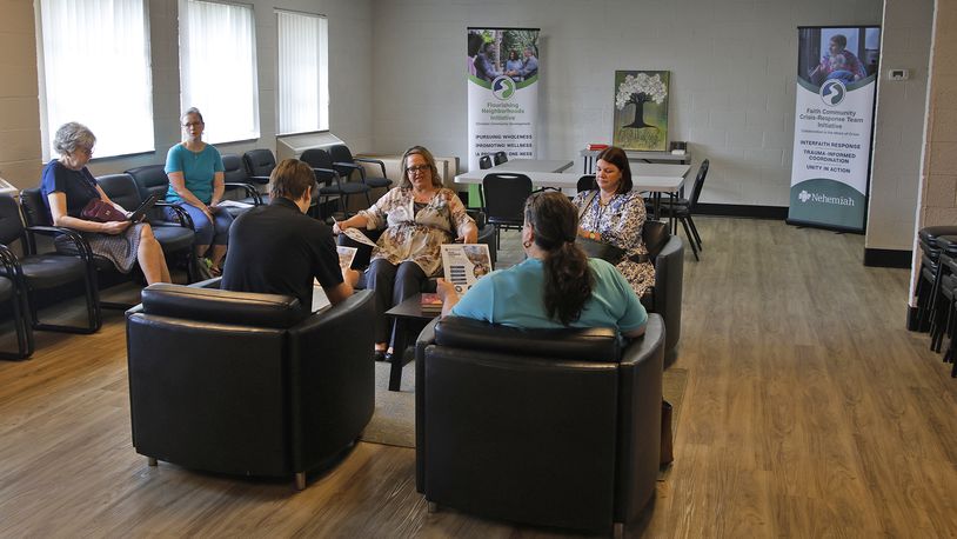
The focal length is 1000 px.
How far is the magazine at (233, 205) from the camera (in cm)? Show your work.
Edge pixels: (216, 204), (253, 207)
True span ≈ 28.4 cm
Span in pixels = √((253 - 216)² + (207 - 204)²) = 37 px
Distance from the camera = focal length · true span / span in pixels = 1000 · 28.4 / 37 = 767.6 cm
